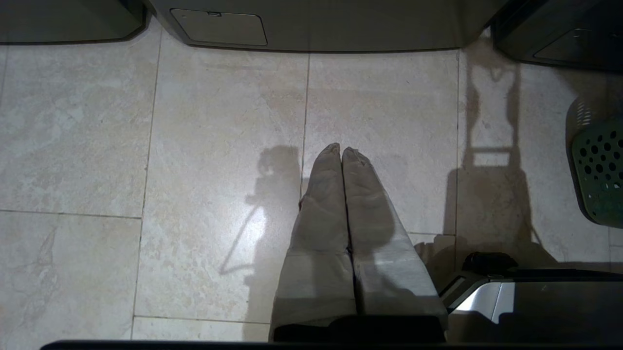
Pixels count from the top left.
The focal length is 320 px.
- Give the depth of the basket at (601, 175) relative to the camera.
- around 59.6 centimeters
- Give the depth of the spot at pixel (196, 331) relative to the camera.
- around 65.4 centimeters
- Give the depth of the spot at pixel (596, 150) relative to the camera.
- around 60.1 centimeters
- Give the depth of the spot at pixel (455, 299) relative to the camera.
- around 42.7 centimeters
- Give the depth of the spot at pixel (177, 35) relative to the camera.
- around 64.2 centimeters
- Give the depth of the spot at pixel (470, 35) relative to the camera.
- around 62.5 centimeters
